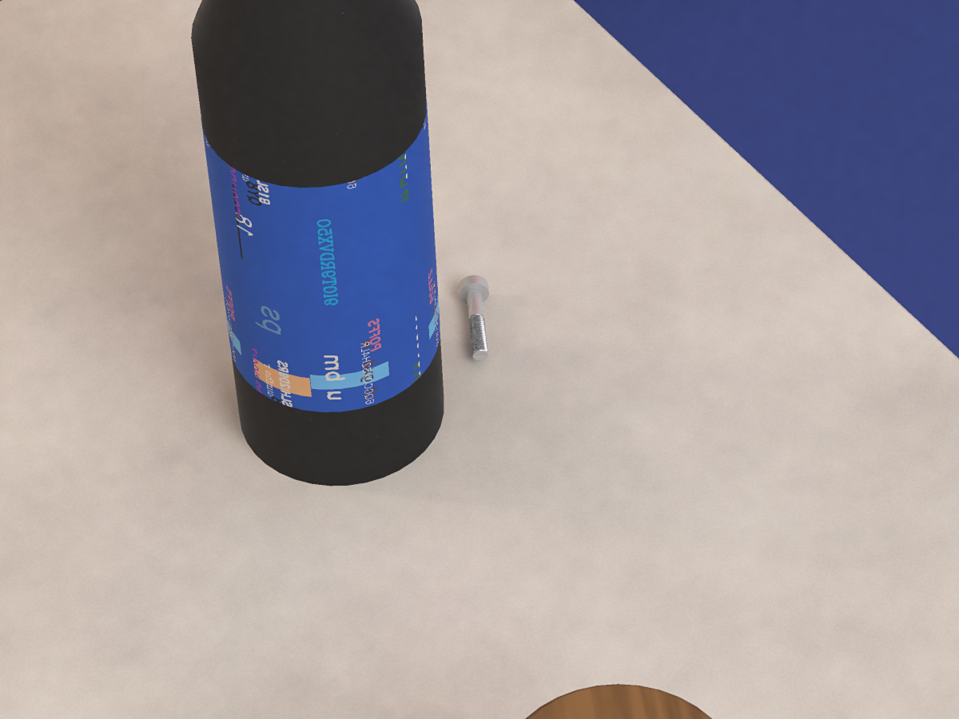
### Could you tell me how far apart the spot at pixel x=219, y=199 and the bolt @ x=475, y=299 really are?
Roughly 0.5 feet.

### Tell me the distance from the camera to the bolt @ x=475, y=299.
The bolt @ x=475, y=299 sits about 4.1 feet away.

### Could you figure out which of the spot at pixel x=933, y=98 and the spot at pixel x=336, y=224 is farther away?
It's the spot at pixel x=933, y=98.

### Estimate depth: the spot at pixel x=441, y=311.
Approximately 4.1 feet.

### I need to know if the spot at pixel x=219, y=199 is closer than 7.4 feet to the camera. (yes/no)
yes

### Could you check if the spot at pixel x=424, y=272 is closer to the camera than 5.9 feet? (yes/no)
yes

